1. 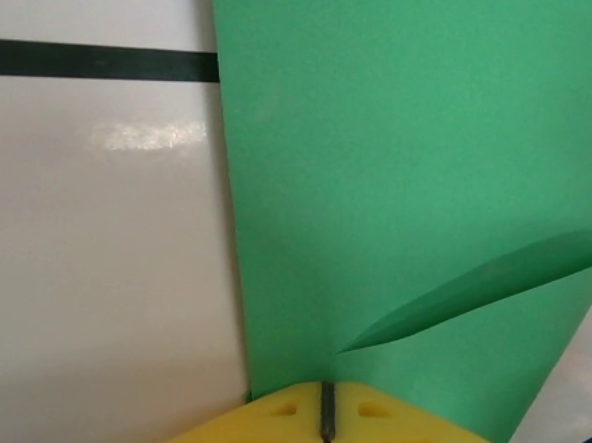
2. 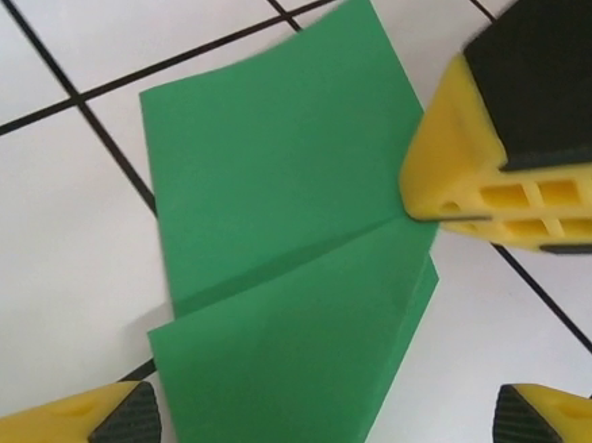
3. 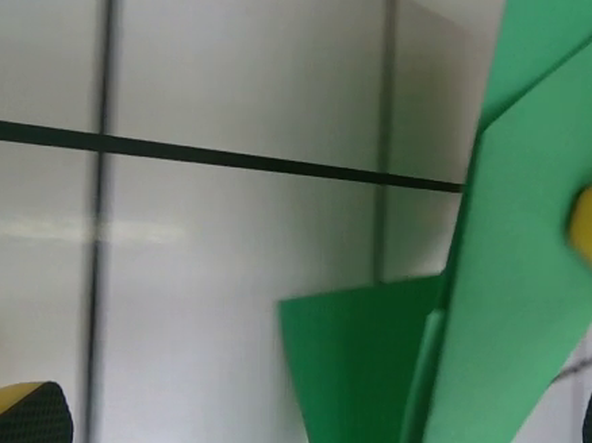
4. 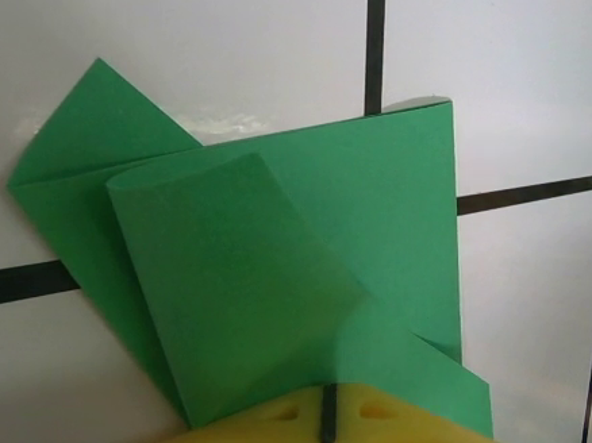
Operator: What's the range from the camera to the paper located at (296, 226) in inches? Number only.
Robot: 3
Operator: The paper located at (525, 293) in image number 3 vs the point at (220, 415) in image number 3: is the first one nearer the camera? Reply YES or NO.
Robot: YES.
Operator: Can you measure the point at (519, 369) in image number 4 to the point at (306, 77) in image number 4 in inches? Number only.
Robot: 4
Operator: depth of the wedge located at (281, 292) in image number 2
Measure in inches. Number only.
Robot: 7
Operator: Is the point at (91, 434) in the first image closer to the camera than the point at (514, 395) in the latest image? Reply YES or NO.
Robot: YES.
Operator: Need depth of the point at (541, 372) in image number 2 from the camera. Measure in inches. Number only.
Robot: 7
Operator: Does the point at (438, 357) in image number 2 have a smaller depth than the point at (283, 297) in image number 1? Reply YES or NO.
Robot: NO.
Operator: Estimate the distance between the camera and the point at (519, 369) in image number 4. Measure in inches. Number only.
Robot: 5
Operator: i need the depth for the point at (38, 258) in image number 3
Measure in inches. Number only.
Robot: 5
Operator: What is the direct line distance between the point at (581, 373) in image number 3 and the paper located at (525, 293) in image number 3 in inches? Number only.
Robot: 10
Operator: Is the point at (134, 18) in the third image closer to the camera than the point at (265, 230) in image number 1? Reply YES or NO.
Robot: NO.
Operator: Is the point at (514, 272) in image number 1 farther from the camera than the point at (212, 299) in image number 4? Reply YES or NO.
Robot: YES.
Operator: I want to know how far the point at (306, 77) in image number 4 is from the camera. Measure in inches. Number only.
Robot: 3
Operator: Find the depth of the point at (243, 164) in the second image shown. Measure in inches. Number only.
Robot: 8
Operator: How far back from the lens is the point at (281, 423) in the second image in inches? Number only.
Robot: 6
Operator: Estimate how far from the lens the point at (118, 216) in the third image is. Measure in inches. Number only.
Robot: 5
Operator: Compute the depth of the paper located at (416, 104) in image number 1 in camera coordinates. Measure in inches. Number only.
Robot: 4
